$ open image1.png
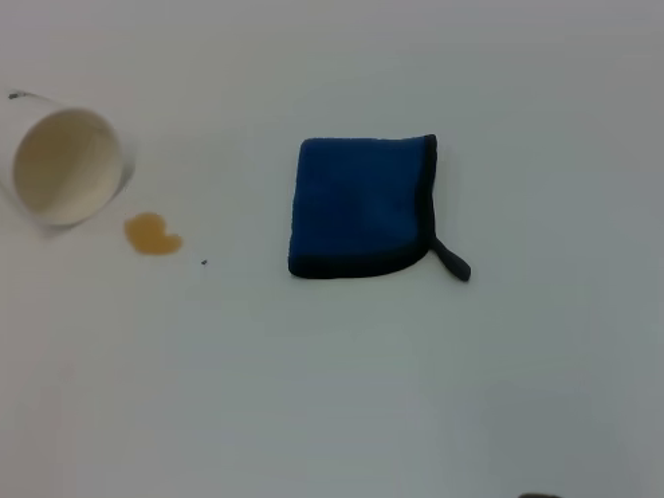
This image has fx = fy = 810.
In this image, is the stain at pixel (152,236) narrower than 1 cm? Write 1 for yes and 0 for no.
0
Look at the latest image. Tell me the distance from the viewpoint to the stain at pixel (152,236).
61.7 cm.
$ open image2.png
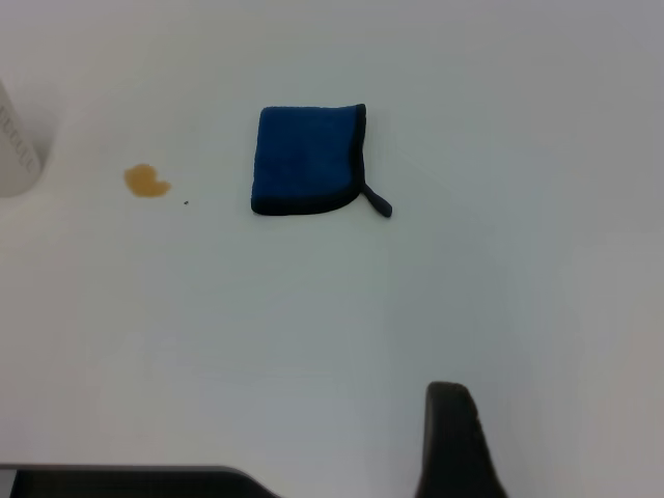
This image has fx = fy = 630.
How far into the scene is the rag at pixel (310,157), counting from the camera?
60.2 cm.
